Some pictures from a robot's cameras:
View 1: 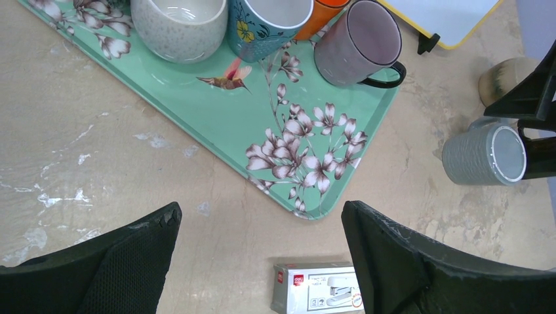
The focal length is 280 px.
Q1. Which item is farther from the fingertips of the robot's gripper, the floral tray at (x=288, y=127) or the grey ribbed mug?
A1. The grey ribbed mug

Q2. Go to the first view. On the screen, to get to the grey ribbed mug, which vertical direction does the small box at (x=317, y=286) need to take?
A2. Up

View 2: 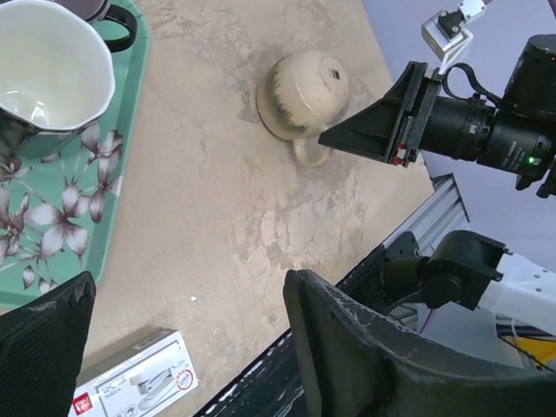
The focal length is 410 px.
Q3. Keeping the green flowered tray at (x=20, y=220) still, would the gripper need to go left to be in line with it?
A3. Yes

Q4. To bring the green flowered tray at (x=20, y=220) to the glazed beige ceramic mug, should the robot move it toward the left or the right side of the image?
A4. Right

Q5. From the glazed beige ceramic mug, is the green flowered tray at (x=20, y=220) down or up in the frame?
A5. Down

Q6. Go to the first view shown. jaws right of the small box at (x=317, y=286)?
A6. No

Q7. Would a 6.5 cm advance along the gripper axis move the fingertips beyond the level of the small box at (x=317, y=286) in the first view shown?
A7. Yes

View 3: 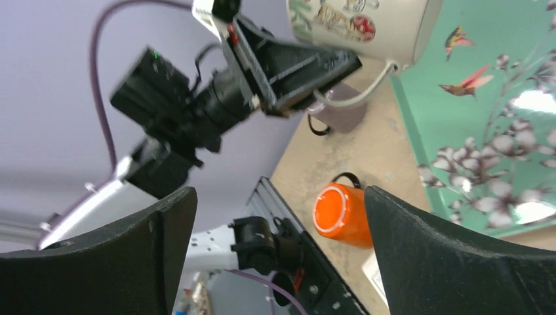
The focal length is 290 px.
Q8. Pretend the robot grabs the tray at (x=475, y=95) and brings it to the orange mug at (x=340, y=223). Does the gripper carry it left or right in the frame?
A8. Left

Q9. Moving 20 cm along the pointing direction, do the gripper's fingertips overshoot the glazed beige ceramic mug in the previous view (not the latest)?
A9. No

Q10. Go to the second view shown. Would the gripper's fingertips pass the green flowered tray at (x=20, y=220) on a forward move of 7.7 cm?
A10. No

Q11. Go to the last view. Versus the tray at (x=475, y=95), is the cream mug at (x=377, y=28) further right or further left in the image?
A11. Left

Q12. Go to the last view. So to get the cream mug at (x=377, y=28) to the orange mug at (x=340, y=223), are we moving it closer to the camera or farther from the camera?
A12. Farther

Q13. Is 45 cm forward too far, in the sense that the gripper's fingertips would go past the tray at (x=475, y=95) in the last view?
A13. Yes

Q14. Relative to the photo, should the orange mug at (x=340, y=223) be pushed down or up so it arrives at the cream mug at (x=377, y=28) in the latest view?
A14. Up

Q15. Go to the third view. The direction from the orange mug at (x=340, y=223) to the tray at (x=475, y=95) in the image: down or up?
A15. Up

